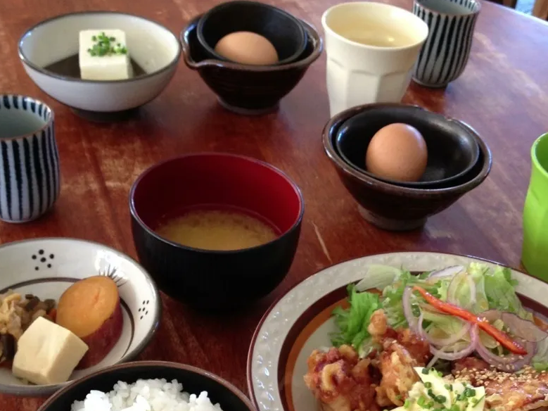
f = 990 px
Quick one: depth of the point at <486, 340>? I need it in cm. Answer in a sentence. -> It's about 60 cm away.
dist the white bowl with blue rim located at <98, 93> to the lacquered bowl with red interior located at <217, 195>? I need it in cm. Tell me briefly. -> Best guess: 15 cm.
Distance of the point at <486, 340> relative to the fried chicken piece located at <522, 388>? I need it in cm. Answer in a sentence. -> It comes to 6 cm.
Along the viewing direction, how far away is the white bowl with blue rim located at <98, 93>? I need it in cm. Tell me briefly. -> Roughly 74 cm.
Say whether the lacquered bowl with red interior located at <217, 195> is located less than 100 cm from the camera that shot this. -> yes
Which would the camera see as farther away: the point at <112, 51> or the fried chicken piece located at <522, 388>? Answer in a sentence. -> The point at <112, 51> is the more distant one.
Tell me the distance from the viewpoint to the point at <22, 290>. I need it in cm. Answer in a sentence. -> It's roughly 61 cm from the lens.
